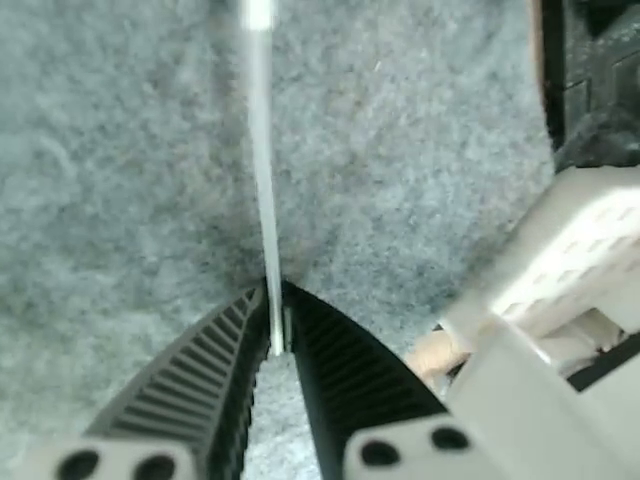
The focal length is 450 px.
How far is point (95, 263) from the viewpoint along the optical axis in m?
0.111

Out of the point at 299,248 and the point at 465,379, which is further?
the point at 465,379

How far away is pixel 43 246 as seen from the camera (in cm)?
10.5

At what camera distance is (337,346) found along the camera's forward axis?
105mm

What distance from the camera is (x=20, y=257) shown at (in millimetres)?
105

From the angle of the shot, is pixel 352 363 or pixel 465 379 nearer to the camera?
pixel 352 363

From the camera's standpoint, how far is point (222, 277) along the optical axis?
0.124m

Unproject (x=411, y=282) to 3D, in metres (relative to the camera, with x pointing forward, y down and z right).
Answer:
(0.145, 0.013, 0.030)

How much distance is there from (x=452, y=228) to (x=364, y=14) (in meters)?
0.067

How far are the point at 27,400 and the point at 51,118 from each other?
8.1cm

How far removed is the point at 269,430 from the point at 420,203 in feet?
0.317

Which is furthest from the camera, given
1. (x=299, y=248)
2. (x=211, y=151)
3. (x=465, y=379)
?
(x=465, y=379)

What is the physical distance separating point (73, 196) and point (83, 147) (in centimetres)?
1.2

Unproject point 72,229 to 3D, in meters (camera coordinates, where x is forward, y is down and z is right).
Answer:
(0.105, -0.003, -0.057)

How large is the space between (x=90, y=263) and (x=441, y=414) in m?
0.087

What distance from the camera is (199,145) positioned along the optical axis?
104 mm

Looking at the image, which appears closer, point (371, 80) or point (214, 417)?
point (214, 417)

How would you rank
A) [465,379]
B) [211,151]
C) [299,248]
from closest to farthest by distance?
[211,151], [299,248], [465,379]

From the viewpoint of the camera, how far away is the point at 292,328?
0.116 meters

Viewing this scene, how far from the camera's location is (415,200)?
0.423 feet

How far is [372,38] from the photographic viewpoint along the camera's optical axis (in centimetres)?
10.3

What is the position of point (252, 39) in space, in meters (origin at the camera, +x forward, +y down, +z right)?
(0.096, -0.043, -0.014)
